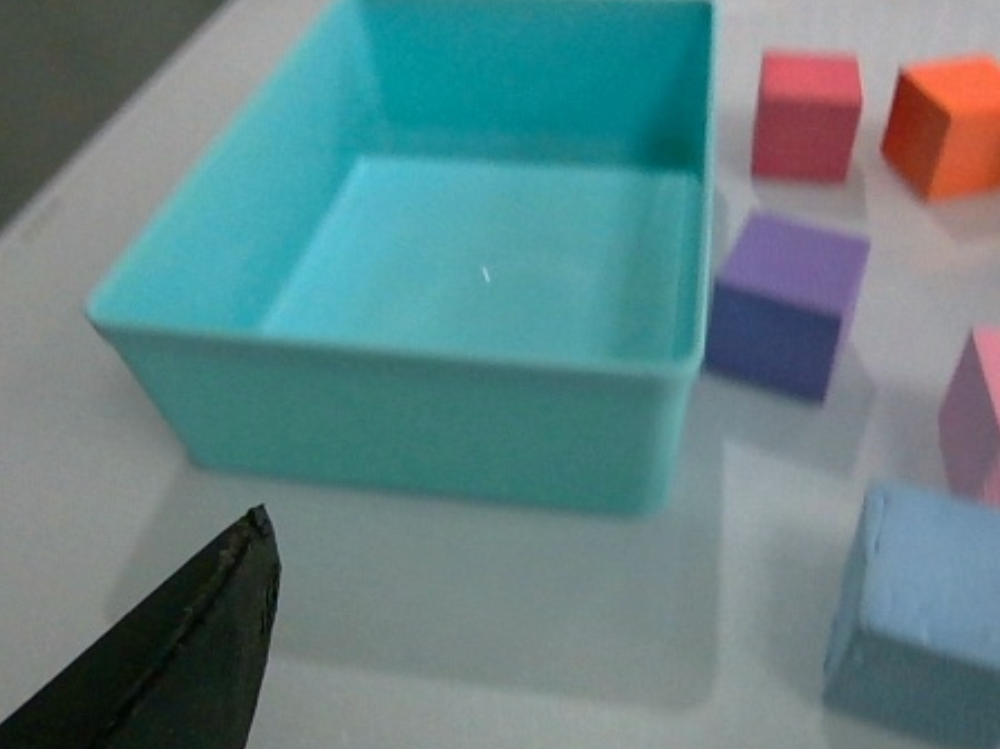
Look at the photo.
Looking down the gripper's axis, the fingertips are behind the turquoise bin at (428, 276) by 38.2 cm.
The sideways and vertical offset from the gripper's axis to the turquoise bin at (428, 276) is 7.0 cm to the left and 17.1 cm down.
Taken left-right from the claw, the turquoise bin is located 7.0 cm to the left.
